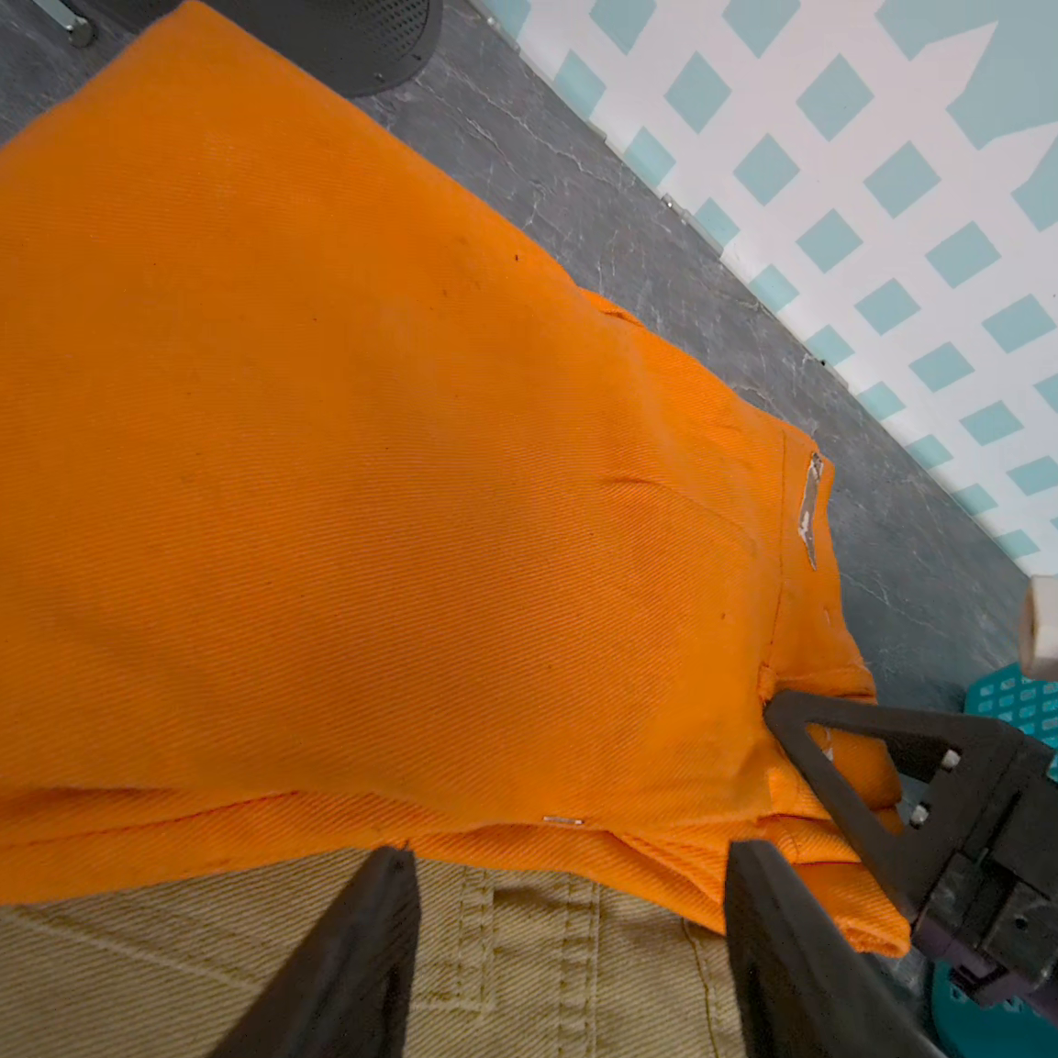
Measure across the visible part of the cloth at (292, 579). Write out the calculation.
Physical size ~ 23.5 cm
Edge pixels: (288, 857), (300, 72)
Size in pixels = sqrt((300 - 288)**2 + (857 - 72)**2) = 785 px
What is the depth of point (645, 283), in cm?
36.0
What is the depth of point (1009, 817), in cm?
19.4
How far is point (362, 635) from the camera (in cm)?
16.2
